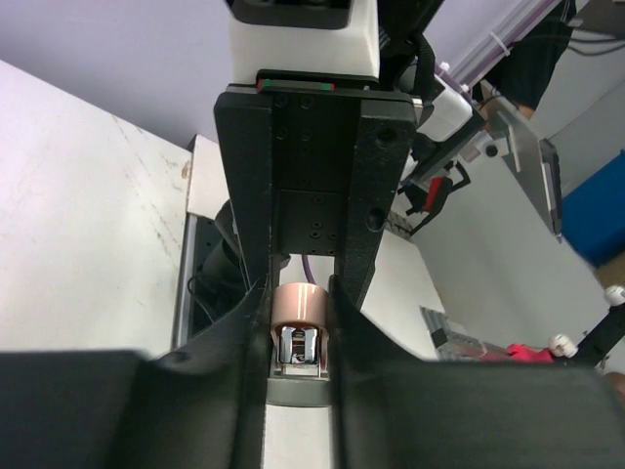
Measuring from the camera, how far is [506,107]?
2.322 feet

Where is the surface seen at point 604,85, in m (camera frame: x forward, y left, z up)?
(2.192, -1.668, 0.884)

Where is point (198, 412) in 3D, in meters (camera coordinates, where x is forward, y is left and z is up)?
(0.053, 0.017, -0.025)

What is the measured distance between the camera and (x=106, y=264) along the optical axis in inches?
15.98

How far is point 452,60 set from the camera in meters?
0.624

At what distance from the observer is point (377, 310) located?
2.271ft

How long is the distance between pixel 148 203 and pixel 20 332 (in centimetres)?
22.2

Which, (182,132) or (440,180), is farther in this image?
(440,180)

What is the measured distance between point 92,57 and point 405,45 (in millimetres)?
513

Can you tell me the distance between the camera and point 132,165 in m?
0.523

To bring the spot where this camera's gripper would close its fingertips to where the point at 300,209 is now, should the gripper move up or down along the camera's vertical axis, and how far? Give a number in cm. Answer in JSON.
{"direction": "up", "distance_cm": 3.6}

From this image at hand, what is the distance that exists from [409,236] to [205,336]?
3.185 feet

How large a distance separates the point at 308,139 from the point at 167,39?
511 millimetres

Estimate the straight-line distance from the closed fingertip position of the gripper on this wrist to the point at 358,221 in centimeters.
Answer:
4.1

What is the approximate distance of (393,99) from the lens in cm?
14.3

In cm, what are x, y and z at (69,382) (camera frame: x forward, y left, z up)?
(3.3, 2.2, -1.3)

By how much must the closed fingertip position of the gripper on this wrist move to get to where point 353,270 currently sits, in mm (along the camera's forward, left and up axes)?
(22, -23, 10)

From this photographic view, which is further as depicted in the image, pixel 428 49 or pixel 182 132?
pixel 182 132

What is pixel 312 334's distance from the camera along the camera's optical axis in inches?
5.68

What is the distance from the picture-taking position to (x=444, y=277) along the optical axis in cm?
226.4

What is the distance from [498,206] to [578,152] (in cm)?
55.8

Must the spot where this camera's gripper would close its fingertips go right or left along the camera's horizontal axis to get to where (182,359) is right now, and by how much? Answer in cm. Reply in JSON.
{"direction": "left", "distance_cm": 1.7}

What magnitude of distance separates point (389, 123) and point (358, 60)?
0.100 ft

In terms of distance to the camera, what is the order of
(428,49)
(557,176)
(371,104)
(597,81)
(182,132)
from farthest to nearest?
(597,81) > (182,132) > (557,176) > (428,49) > (371,104)

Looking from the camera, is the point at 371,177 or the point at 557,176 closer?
the point at 371,177

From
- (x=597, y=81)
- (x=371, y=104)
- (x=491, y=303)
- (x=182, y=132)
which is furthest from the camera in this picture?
(x=597, y=81)

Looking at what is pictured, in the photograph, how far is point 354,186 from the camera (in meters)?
0.152
